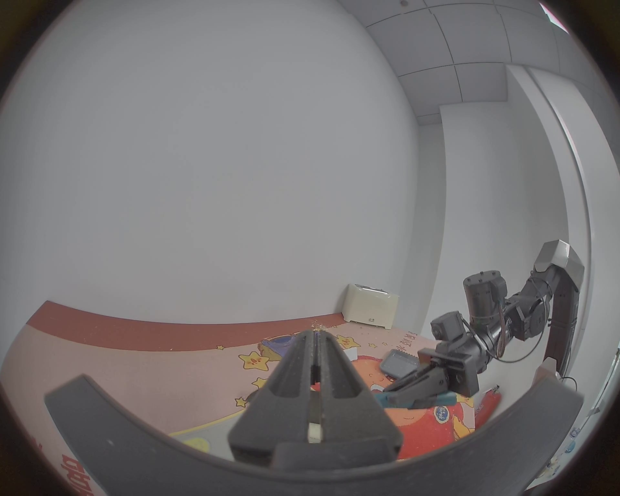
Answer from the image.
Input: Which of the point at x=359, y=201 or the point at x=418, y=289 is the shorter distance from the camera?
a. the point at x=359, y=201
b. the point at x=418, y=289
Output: a
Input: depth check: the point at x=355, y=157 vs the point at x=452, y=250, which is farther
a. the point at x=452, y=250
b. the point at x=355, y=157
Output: a
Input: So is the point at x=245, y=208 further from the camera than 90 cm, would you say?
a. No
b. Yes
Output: a
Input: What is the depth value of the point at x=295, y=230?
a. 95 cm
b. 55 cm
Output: b
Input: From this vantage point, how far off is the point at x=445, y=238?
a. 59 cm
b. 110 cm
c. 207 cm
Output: b
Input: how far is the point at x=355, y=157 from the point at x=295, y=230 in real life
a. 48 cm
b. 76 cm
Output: a
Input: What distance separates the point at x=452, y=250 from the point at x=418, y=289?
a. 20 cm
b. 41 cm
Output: b
